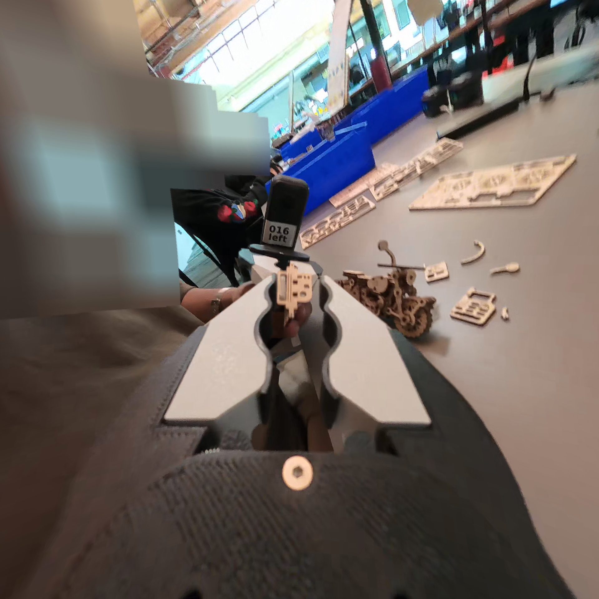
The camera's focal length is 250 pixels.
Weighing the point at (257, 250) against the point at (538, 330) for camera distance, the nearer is the point at (538, 330).
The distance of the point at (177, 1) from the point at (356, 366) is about 689.0 cm.
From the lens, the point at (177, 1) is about 425.1 cm away.
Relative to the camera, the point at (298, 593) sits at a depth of 3.7 cm.
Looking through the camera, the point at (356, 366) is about 7.8 cm away.
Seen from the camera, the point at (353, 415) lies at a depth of 6.8 cm.
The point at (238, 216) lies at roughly 113.2 cm from the camera.
